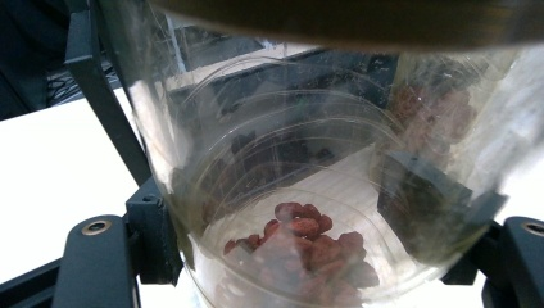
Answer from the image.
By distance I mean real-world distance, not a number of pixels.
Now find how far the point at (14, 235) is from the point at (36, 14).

212.5 centimeters

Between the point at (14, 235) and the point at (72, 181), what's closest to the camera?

the point at (14, 235)

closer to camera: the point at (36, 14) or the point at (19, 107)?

the point at (19, 107)

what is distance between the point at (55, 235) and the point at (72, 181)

5.9 centimeters

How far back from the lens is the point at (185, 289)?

17.3 centimeters

